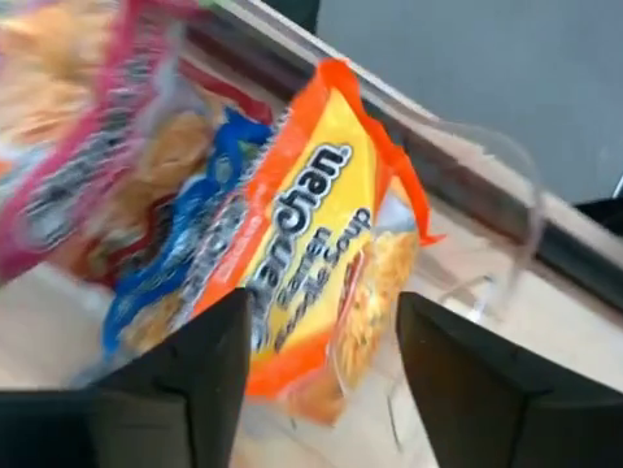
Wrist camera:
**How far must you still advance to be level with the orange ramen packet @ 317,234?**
1.8 in

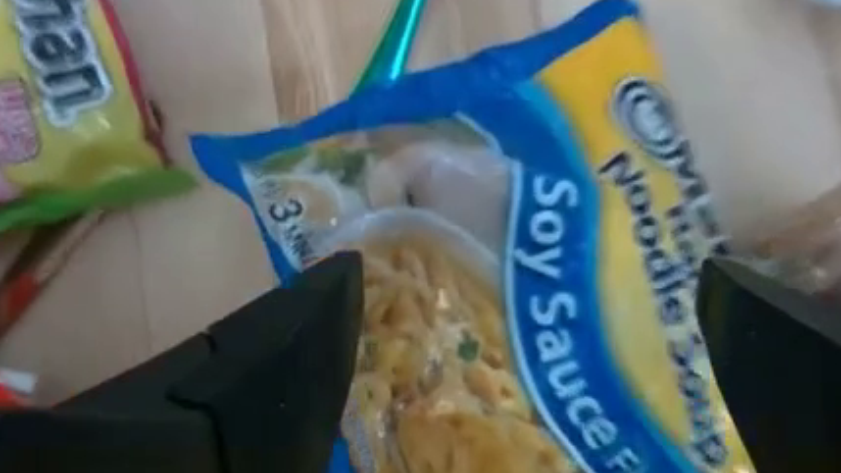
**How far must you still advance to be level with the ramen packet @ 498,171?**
1.0 in

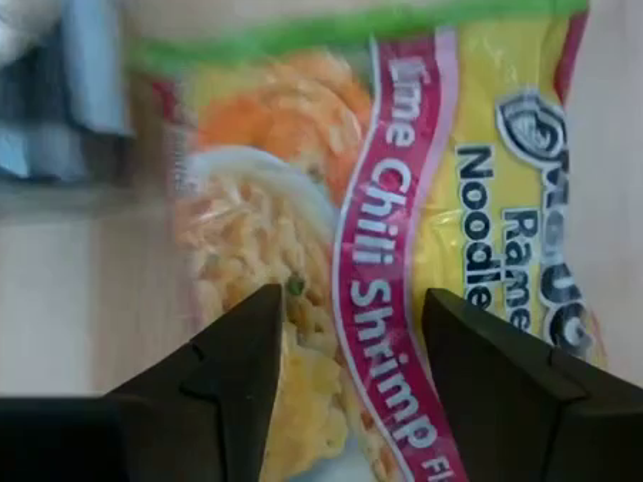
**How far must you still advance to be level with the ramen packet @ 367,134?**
0.6 in

